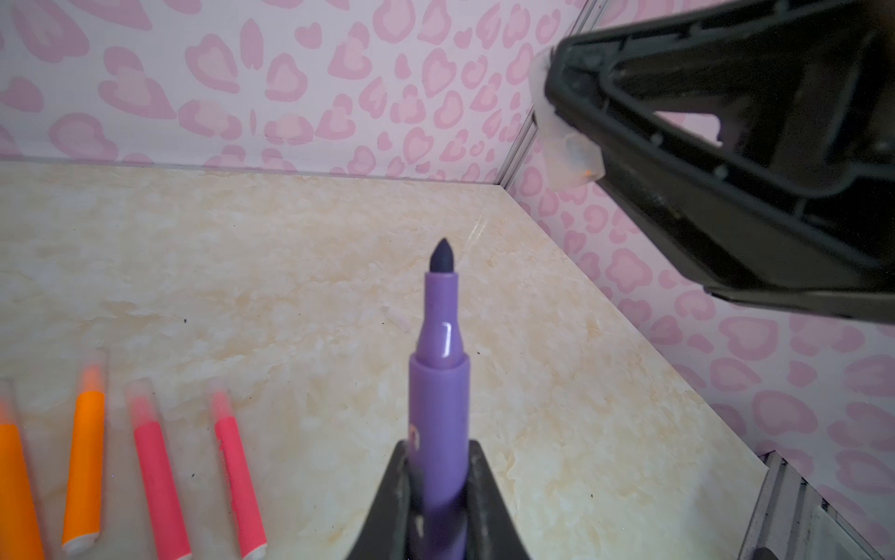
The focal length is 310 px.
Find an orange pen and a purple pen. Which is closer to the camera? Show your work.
Orange pen: pixel (85, 463), depth ≈ 21.0 cm
Purple pen: pixel (439, 362), depth ≈ 6.9 cm
Comparison: 6.9 < 21.0
Answer: purple pen
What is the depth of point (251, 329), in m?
0.33
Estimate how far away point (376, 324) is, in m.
0.39
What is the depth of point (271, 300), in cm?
35.7
